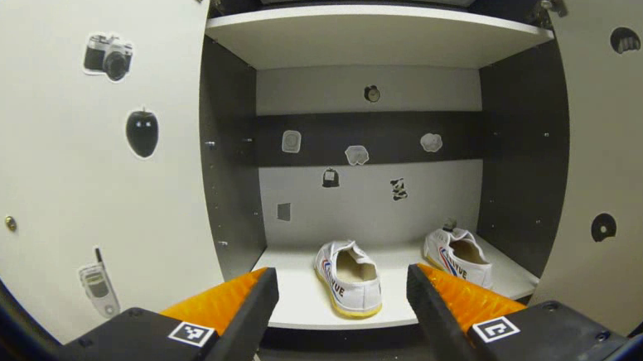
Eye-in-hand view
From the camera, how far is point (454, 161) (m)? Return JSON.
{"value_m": 0.521}

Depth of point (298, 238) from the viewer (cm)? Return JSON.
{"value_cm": 58.7}

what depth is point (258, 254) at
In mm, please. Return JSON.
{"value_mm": 519}

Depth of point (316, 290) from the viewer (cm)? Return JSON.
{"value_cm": 41.0}

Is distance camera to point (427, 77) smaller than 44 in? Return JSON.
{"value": true}

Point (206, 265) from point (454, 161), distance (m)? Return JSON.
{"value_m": 0.511}

